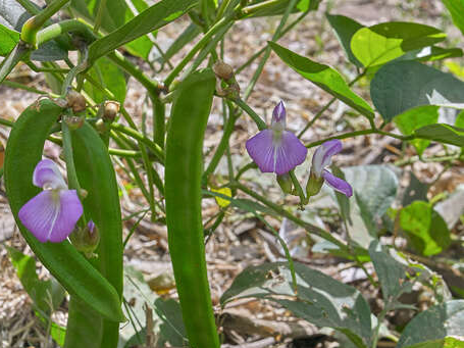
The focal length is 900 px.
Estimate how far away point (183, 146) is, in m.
0.400
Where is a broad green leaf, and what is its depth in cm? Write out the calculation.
Location: (309, 298)
Endpoints: (240, 274), (370, 320)
Span in the image = sqrt((370 - 240)^2 + (320 - 274)^2) = 138 px
Physical span ≈ 8.0 cm
Depth = focal length * physical span / span in the image = 900 * 8.0 / 138 = 52.2 cm
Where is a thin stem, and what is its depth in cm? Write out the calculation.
Location: (361, 134)
Endpoints: (306, 145), (413, 134)
Span in the image = sqrt((413 - 306)^2 + (145 - 134)^2) = 108 px
Physical span ≈ 6.0 cm
Depth = focal length * physical span / span in the image = 900 * 6.0 / 108 = 50.0 cm
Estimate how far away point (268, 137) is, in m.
0.397
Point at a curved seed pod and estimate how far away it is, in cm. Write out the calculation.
Location: (24, 190)
Endpoints: (16, 120), (108, 318)
Span in the image = sqrt((108 - 16)^2 + (318 - 120)^2) = 218 px
Physical span ≈ 9.0 cm
Depth = focal length * physical span / span in the image = 900 * 9.0 / 218 = 37.2 cm
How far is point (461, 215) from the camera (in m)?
0.720
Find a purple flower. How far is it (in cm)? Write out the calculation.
Location: (51, 205)
Endpoints: (48, 159), (52, 241)
Span in the image = sqrt((52 - 48)^2 + (241 - 159)^2) = 82 px
Physical span ≈ 3.2 cm
Depth = focal length * physical span / span in the image = 900 * 3.2 / 82 = 35.1 cm
